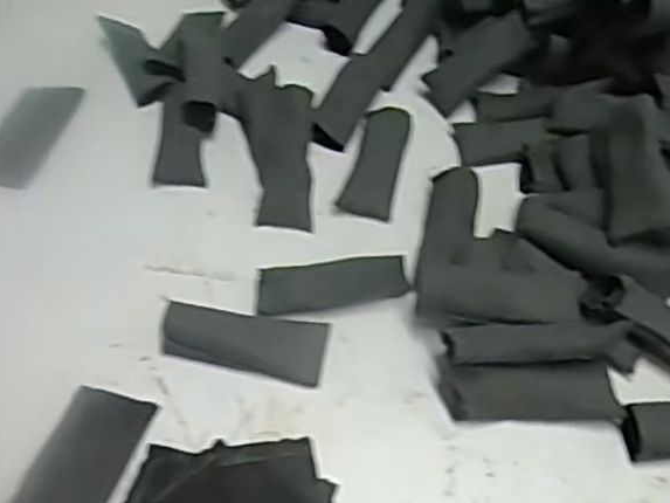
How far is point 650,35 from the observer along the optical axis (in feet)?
1.90

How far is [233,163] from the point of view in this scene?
2.101ft

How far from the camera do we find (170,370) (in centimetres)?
52.1

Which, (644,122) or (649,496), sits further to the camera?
(644,122)

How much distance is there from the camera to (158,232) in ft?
1.97

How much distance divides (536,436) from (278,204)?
0.24 metres

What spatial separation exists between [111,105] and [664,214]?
17.23 inches

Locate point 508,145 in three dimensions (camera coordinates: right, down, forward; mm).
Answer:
(132, -81, 630)

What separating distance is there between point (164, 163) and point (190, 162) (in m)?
0.02

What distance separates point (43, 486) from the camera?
47.1cm

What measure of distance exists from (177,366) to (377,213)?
0.18 m

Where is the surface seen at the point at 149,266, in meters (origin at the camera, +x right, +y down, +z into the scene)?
(-0.131, 0.010, 0.580)

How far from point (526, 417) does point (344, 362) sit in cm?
11.6

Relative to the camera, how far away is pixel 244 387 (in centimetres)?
51.1

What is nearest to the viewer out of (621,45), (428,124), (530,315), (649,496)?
(649,496)

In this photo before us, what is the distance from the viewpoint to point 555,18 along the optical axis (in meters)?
0.64

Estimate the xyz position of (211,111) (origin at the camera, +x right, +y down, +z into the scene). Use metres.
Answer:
(-0.097, -0.109, 0.641)

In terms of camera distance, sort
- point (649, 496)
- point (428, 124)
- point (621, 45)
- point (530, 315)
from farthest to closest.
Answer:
point (428, 124) > point (621, 45) > point (530, 315) > point (649, 496)

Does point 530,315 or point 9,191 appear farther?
point 9,191

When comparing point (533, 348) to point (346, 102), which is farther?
point (346, 102)

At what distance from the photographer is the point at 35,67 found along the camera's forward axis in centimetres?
71.9

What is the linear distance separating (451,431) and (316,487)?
8.8 centimetres

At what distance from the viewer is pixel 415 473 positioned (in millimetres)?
473
